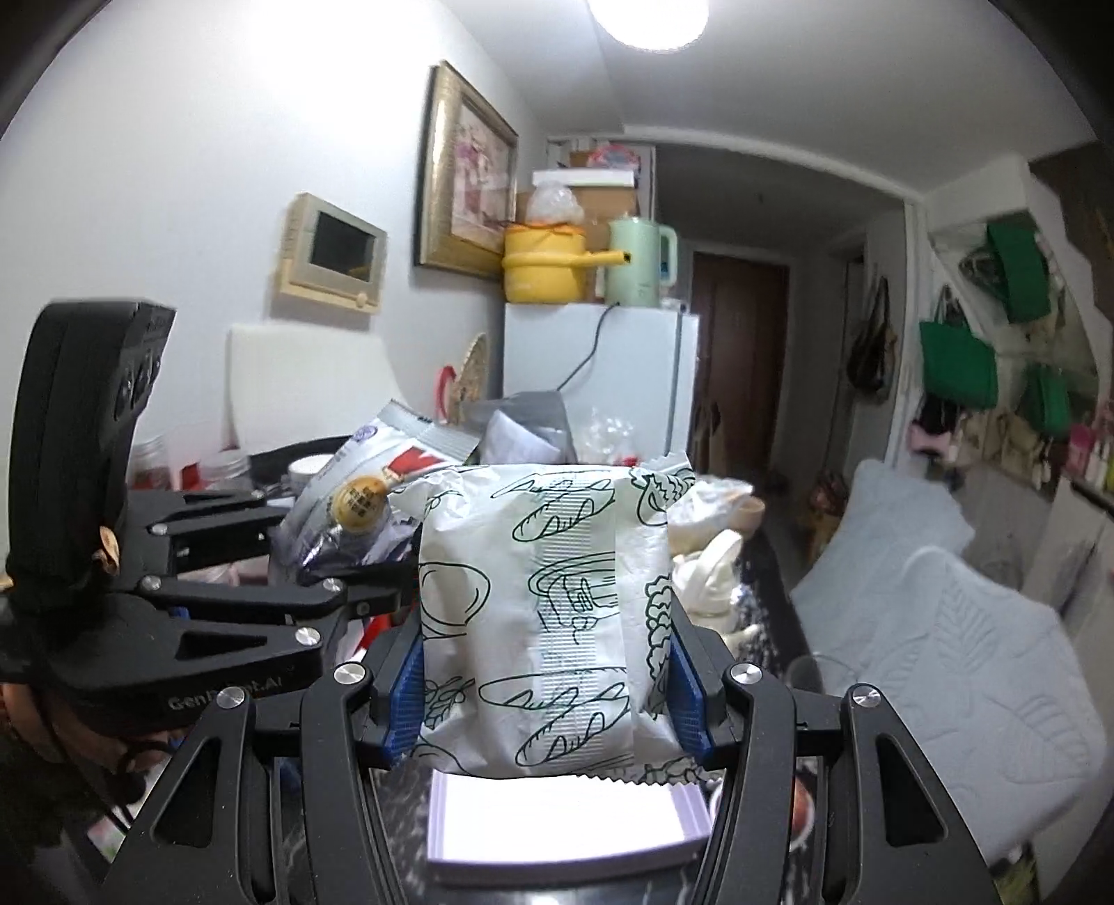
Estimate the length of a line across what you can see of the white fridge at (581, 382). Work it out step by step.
Real size ≈ 49.2 cm
Opposite edges: (503, 378), (693, 389)
Size in pixels = sqrt((693 - 503)^2 + (389 - 378)^2) = 190 px
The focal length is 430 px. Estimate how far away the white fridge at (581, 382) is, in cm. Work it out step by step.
Distance = focal length * real size / size in pixels = 430 * 49.2 / 190 = 111.3 cm
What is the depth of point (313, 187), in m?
0.453
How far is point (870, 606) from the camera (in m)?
0.622
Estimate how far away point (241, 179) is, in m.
0.331
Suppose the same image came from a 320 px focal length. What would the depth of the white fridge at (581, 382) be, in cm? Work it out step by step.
Distance = focal length * real size / size in pixels = 320 * 49.2 / 190 = 82.9 cm
